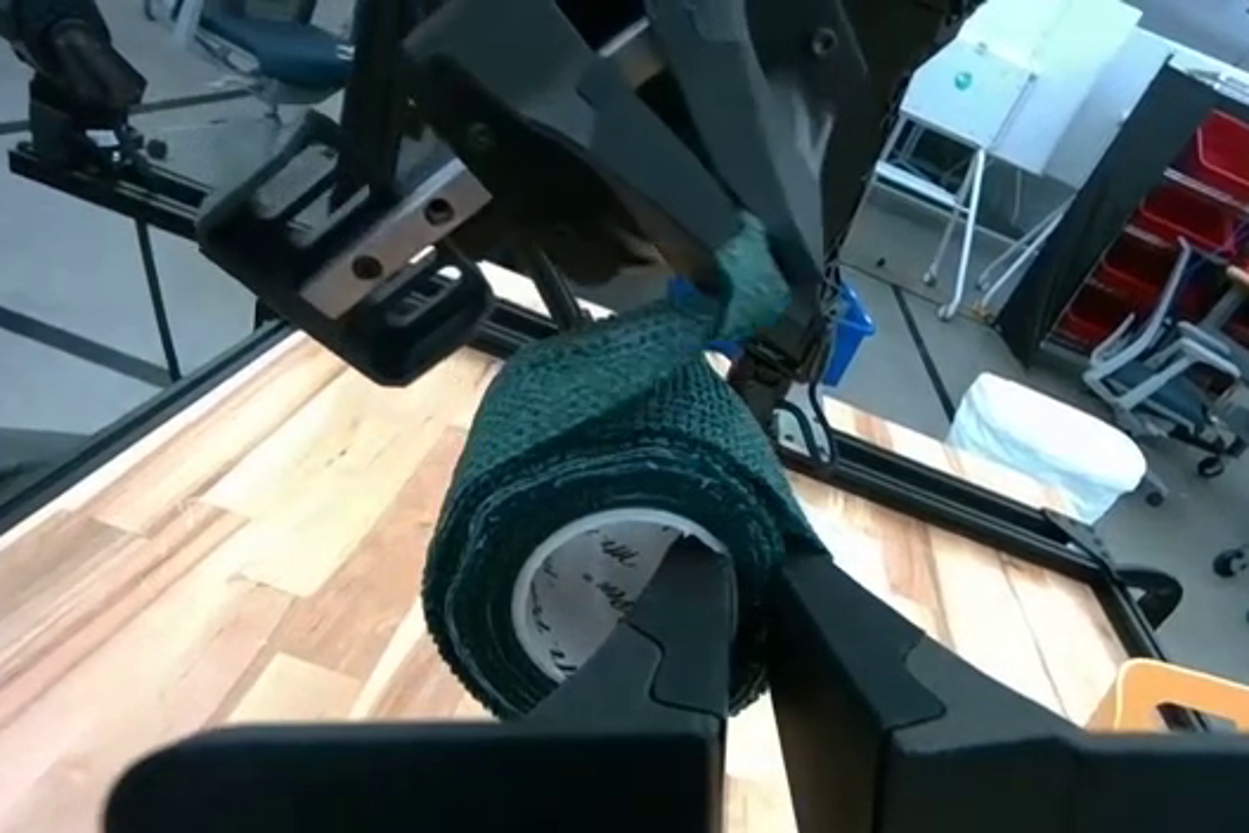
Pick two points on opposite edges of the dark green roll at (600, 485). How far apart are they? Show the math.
Real size: about 4.4 cm
Endpoints: (446, 505), (779, 462)
Size in pixels = sqrt((779 - 446)^2 + (505 - 462)^2) = 336 px
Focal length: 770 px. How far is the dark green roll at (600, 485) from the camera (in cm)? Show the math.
Depth = focal length * real size / size in pixels = 770 * 4.4 / 336 = 10.1 cm
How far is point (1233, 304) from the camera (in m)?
3.43
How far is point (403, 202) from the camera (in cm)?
15.7
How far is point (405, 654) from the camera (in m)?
0.38
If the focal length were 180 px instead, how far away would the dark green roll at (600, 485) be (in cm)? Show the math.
Depth = focal length * real size / size in pixels = 180 * 4.4 / 336 = 2.4 cm
